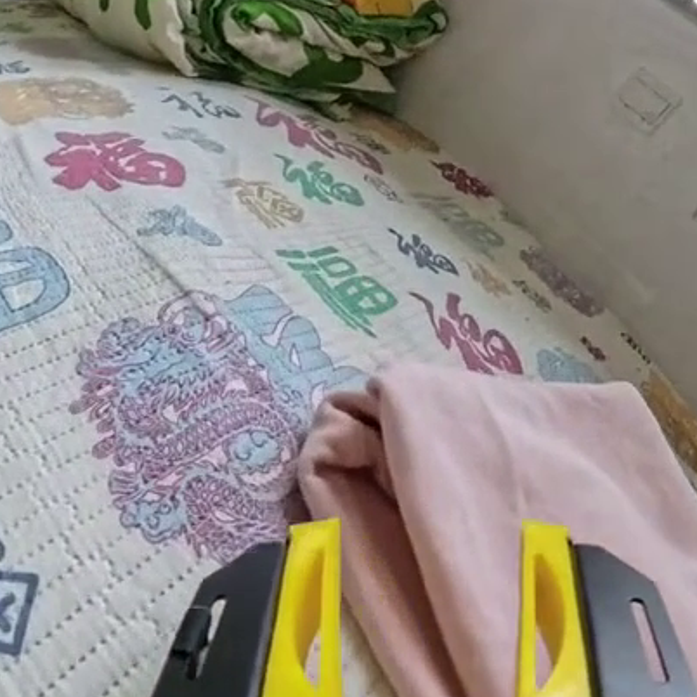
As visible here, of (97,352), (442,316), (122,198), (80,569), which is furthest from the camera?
(442,316)

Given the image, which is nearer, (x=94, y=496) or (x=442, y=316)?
(x=94, y=496)

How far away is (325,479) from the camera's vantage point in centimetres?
27.5

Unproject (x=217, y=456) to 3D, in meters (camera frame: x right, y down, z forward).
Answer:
(-0.078, 0.060, 0.280)

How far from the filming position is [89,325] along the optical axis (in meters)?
0.314

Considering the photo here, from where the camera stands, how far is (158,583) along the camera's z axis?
0.204 metres

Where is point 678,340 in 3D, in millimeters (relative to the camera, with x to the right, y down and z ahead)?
(701, -62, 919)

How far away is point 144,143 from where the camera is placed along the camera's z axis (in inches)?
22.59

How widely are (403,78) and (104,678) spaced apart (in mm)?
1442

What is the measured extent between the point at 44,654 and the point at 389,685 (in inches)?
6.71

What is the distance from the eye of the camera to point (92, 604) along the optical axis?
0.183 meters

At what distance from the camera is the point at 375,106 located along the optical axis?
1.251m

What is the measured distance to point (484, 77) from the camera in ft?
3.753

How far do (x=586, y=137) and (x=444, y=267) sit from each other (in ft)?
2.065

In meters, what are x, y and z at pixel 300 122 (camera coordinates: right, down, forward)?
(-0.101, -0.444, 0.939)

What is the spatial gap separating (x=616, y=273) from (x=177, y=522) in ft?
3.491

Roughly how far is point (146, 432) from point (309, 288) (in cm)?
24.5

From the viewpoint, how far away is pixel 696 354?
0.893 meters

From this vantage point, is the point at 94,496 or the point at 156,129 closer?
the point at 94,496

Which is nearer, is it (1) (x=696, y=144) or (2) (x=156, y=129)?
(2) (x=156, y=129)

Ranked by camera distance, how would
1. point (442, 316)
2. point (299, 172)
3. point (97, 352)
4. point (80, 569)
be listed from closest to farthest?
point (80, 569)
point (97, 352)
point (442, 316)
point (299, 172)

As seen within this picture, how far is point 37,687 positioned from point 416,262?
61.3cm

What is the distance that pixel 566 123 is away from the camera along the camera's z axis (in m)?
1.042
